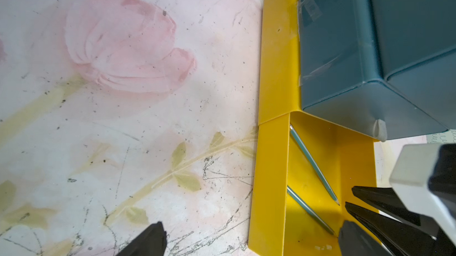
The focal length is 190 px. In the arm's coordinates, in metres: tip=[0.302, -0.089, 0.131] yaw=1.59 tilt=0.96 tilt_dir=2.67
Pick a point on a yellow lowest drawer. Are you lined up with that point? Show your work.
Yellow lowest drawer: pixel (274, 225)
Going straight down, the gripper lands at: (188, 216)
Offset right in the image ~ 0.070 m
Offset up in the image ~ -0.007 m
Image right, in the arm's axes = (cos(yaw), sin(yaw)) = (cos(1.59), sin(1.59)) = (-0.019, 1.000)
Image up, in the arm's axes = (-sin(yaw), cos(yaw)) = (-1.000, -0.019)
Move = offset right * image right + offset up * image up = 0.070 * (-0.019, 1.000) + (-0.007) * (-1.000, -0.019) = (0.006, 0.070) m
Target = tip + move = (0.302, -0.089) + (0.006, 0.070) = (0.308, -0.019) m
Distance to move = sqrt(0.006**2 + 0.070**2) = 0.070 m
Lined up (within 0.02 m)? 0.070 >= 0.02, so no
